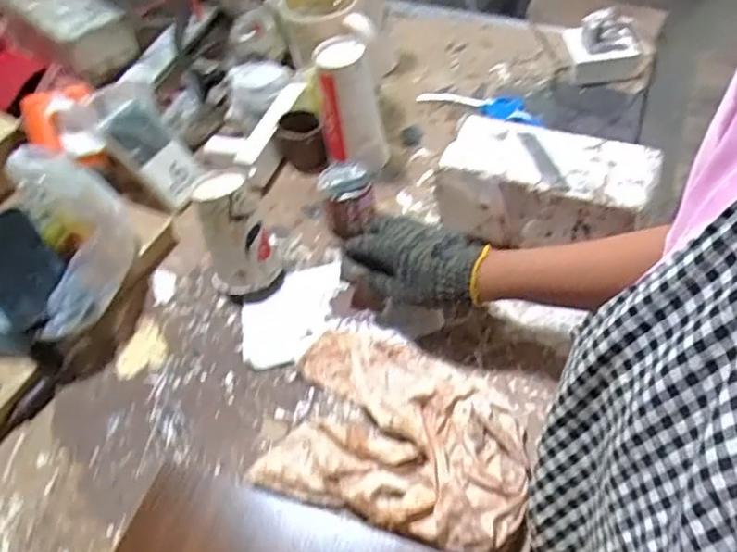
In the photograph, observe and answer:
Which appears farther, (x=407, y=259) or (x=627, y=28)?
(x=627, y=28)

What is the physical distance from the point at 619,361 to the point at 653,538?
3.24 inches

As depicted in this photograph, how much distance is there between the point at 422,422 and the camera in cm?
57.2

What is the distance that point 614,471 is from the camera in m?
0.30

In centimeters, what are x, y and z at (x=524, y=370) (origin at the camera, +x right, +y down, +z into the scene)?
(16.2, 9.9, 63.1)

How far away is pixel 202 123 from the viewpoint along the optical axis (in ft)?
3.16

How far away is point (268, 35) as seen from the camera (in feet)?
3.35

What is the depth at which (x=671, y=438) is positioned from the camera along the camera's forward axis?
10.56 inches

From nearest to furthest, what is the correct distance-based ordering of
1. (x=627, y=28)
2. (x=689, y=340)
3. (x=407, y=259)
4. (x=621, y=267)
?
(x=689, y=340)
(x=621, y=267)
(x=407, y=259)
(x=627, y=28)

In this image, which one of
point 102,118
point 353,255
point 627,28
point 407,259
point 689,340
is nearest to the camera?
point 689,340

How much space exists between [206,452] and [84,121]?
0.50m

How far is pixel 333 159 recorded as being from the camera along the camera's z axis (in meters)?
0.89

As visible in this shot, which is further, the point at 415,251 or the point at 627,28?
the point at 627,28

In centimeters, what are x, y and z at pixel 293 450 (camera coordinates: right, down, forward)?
(-7.6, 17.5, 60.9)

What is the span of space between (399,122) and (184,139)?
334mm

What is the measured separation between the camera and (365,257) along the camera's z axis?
672 millimetres

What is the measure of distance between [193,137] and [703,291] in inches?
32.86

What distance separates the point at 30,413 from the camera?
0.68 metres

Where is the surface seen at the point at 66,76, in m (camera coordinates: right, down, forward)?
(-0.492, -0.325, 0.991)

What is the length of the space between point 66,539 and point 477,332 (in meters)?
0.46

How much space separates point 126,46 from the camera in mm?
1068

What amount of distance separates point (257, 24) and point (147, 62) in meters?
0.19

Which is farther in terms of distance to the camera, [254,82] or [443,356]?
[254,82]
